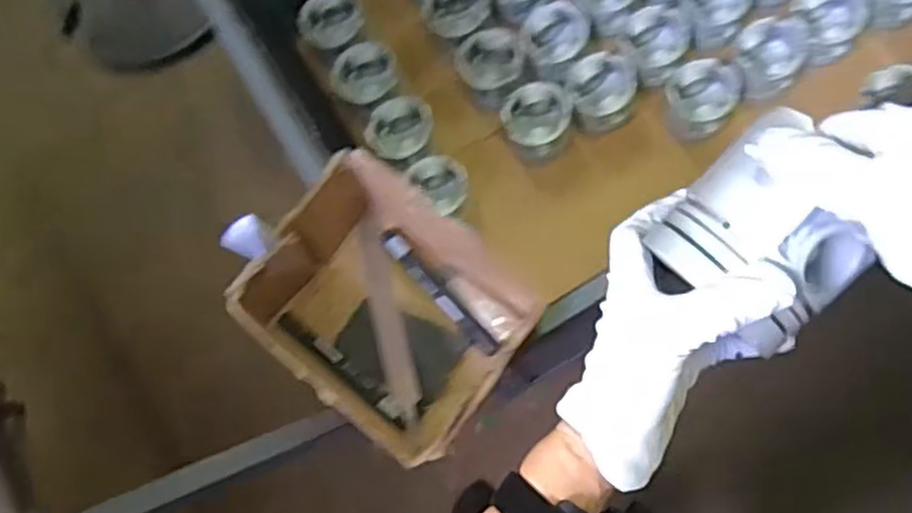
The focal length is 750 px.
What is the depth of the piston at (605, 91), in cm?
109.4
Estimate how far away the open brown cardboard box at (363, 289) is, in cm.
60.4
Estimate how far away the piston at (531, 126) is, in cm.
109.3
